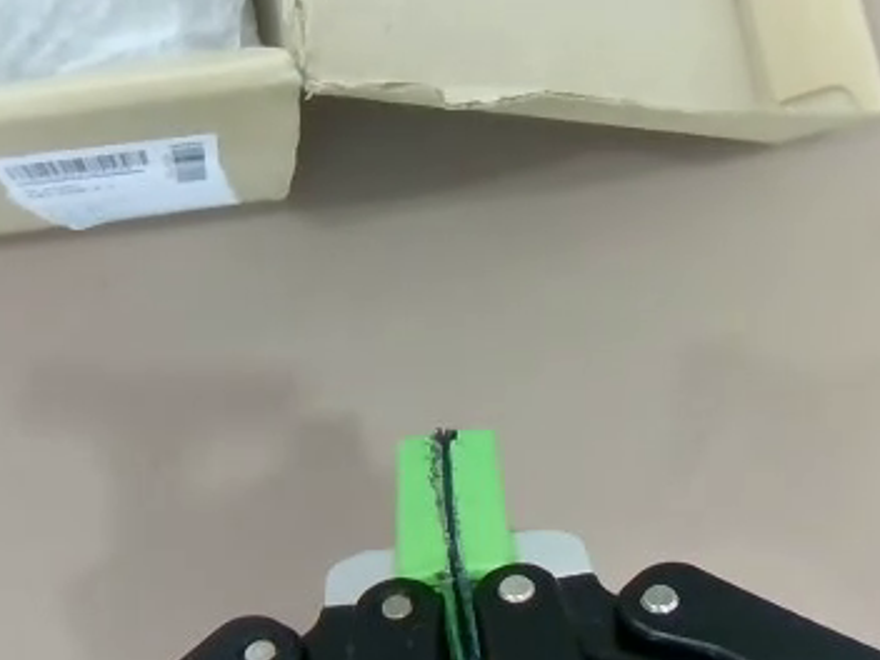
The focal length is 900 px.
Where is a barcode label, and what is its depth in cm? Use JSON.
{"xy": [106, 176], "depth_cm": 19.8}
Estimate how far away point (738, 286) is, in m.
0.303
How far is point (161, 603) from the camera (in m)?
0.255
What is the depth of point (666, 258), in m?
0.300
